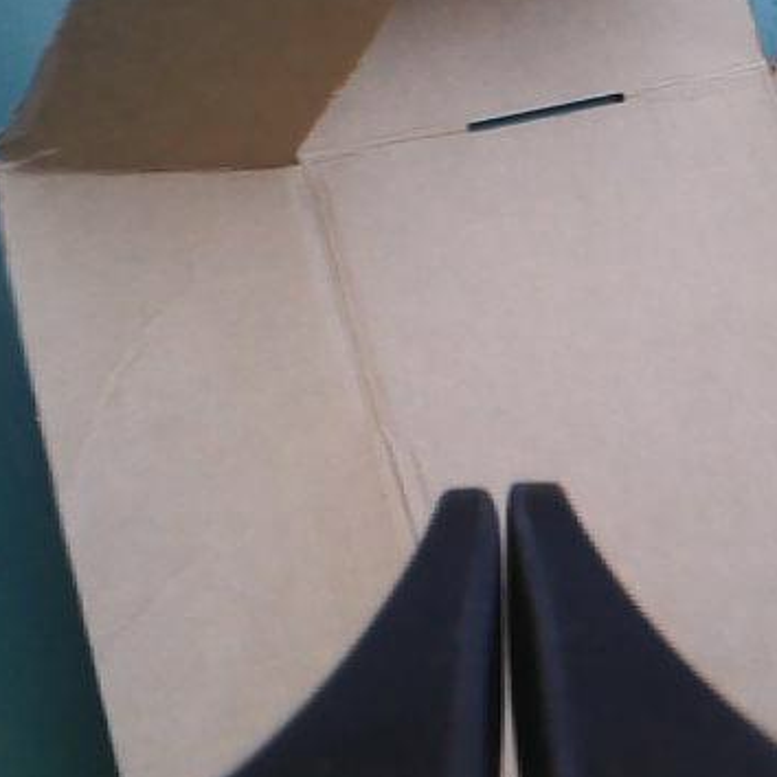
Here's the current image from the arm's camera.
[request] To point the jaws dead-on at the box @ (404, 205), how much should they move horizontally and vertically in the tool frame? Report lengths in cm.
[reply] Left: 2.9 cm, down: 3.5 cm.
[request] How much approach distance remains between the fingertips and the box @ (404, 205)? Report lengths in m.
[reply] 0.255 m.
